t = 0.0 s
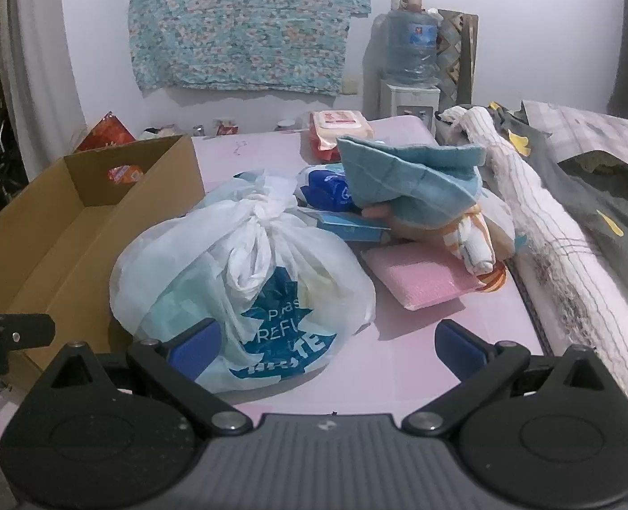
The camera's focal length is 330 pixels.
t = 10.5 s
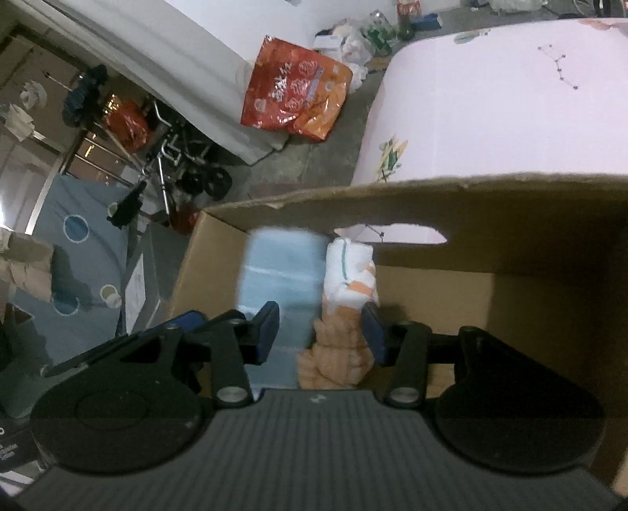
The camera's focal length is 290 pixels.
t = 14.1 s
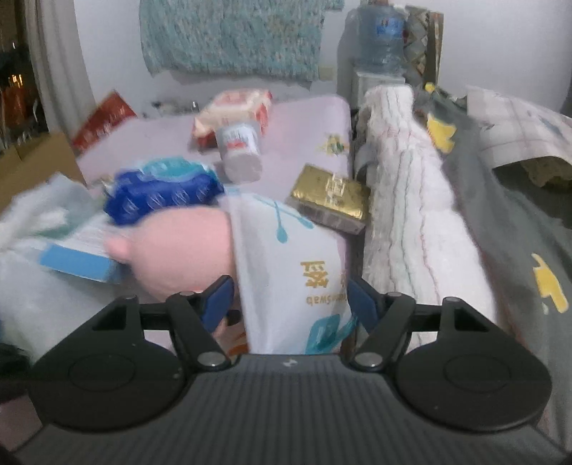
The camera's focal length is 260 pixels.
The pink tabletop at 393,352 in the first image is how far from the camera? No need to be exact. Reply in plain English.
About 12 inches from the camera.
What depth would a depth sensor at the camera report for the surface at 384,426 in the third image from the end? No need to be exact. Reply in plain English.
Maybe 2 inches.
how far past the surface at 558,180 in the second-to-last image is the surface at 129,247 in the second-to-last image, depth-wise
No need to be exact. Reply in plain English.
The gap is 72 inches.
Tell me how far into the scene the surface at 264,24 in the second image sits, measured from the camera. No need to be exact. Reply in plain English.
The camera is 42 inches from the surface at 264,24 in the second image.
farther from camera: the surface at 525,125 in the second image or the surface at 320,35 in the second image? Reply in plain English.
The surface at 320,35 in the second image, by depth.
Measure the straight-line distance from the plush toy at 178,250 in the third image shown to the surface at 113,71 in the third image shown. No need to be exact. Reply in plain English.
It comes to 70 inches.
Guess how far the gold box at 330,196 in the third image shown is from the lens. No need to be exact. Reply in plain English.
11 inches from the camera.
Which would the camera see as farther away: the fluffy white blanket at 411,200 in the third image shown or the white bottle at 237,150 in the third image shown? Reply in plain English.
the white bottle
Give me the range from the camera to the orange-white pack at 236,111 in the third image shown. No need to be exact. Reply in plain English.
That's 16 inches.
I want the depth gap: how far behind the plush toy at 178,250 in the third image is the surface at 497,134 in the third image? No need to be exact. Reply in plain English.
Roughly 4 inches.
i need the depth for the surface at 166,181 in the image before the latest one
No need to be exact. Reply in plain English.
It's 55 inches away.
